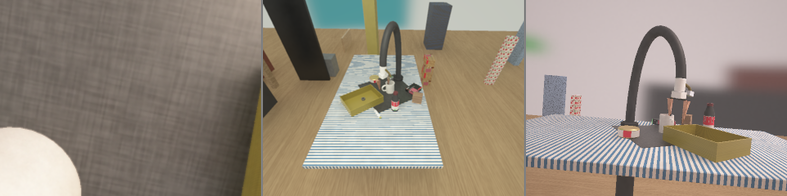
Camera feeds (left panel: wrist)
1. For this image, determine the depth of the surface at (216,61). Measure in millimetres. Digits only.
171
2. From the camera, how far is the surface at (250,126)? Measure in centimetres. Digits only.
17.4
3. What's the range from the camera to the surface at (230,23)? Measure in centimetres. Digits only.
16.9
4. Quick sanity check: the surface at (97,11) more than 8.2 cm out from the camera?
Yes.
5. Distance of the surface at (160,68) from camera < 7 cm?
No.
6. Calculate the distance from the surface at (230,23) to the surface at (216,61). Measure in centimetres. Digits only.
1.8
